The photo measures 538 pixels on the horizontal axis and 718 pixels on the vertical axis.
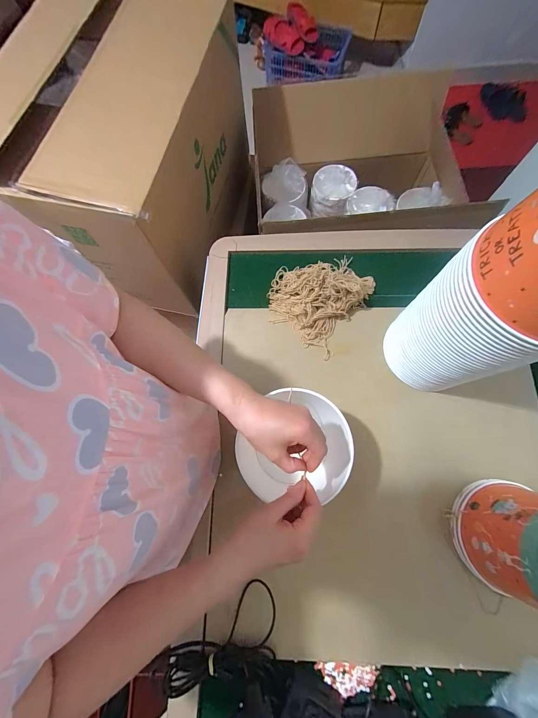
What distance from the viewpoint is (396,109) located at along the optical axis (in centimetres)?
99.8

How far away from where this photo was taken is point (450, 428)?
0.54 meters

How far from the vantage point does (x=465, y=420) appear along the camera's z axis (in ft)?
1.74

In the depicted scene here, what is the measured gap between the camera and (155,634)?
0.917 feet

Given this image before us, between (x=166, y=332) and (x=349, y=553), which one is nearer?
(x=166, y=332)

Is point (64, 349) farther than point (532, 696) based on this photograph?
No

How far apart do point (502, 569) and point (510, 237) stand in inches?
16.86

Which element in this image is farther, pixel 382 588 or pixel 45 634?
pixel 382 588

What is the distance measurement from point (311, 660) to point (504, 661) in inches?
11.22

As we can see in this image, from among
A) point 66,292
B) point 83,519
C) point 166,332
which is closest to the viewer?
point 83,519

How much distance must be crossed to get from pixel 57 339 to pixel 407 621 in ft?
2.10

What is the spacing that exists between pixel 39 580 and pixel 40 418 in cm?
10.4

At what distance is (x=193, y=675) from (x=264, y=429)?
0.41 metres

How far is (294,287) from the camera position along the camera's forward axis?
56.9 cm

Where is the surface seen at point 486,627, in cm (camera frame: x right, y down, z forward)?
(34.0, 42.0, 44.7)

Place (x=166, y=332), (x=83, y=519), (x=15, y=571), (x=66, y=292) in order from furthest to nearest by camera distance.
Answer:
(x=166, y=332), (x=66, y=292), (x=83, y=519), (x=15, y=571)

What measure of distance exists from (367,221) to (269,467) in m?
0.66

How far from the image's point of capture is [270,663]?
441mm

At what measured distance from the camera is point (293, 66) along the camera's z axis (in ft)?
5.61

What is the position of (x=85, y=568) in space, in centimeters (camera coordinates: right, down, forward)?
(-13.6, 15.5, 21.2)

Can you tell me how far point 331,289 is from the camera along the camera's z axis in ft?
1.81

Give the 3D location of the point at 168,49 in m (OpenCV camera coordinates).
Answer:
(-0.190, -0.583, 0.540)

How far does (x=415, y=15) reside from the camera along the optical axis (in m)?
1.52
